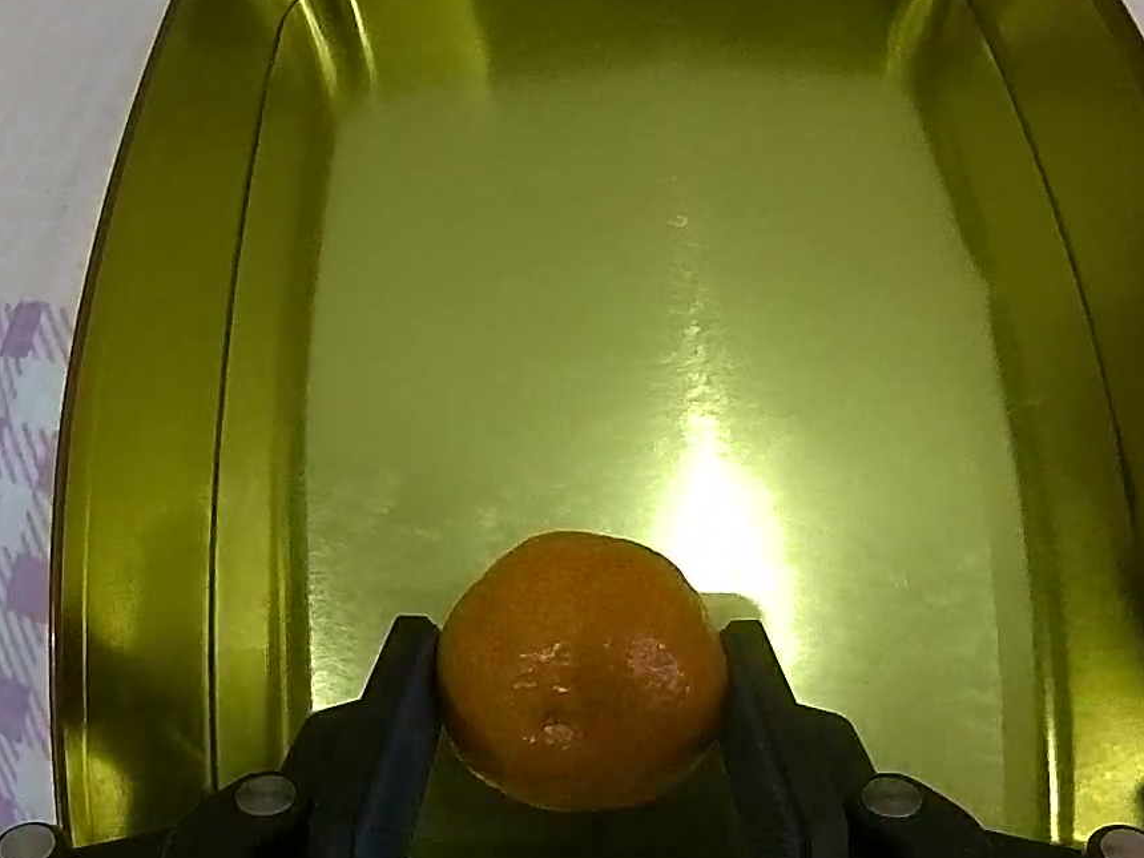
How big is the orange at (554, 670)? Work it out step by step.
Real size ≈ 3.8 cm
Endpoints: (439, 670), (725, 670)
Size in the image = 725 - 439 = 286 px
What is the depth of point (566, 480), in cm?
14.0
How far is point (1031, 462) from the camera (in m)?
0.14
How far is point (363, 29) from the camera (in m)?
0.17
